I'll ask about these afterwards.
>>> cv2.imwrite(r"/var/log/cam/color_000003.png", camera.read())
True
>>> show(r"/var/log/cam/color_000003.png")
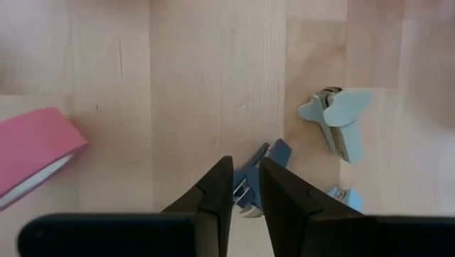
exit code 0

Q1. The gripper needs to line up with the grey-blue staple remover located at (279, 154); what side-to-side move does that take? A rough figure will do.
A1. right 27 mm

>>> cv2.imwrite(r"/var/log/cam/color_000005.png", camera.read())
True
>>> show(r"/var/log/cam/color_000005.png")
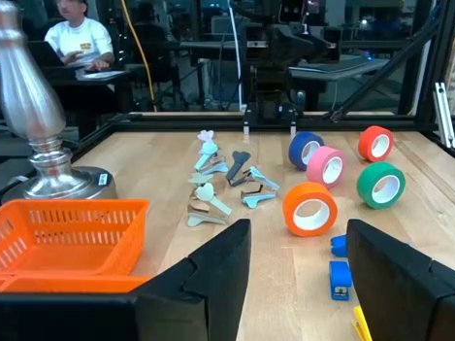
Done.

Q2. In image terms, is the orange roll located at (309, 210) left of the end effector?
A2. no

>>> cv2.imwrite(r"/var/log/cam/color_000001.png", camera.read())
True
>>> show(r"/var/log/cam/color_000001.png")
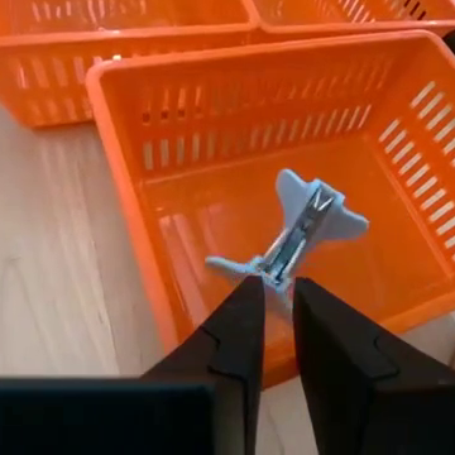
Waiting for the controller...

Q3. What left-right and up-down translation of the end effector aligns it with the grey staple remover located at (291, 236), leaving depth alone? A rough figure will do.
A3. right 5 mm and up 5 mm

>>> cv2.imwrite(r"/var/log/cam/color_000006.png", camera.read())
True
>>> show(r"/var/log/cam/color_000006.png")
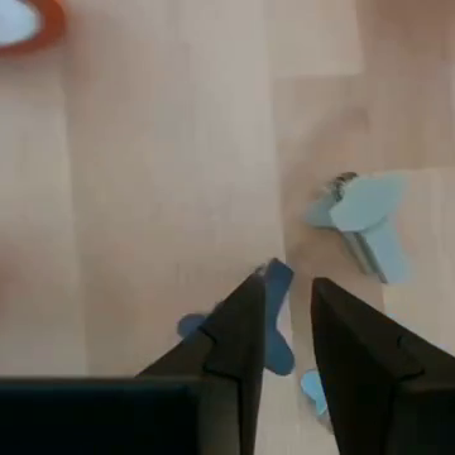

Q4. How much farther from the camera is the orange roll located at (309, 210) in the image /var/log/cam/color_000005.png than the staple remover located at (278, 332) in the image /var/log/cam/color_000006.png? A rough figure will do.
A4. 197 mm

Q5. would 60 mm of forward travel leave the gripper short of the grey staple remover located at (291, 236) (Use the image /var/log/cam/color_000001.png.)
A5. no

